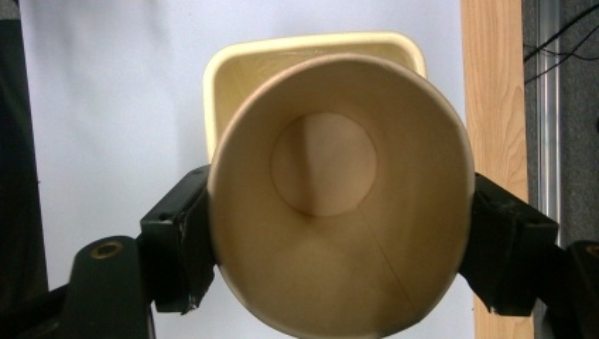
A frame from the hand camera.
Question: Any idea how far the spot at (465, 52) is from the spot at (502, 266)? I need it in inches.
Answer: Approximately 15.2 inches.

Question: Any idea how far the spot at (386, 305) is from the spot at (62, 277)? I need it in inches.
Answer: Approximately 15.6 inches.

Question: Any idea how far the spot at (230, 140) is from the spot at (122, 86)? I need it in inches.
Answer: Approximately 13.1 inches.

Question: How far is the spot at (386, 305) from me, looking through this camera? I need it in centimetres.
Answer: Depth: 8.9 centimetres.

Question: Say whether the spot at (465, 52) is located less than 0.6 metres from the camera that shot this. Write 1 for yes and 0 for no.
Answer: 1

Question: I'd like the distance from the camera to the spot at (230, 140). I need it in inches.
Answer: The camera is 3.0 inches from the spot at (230, 140).

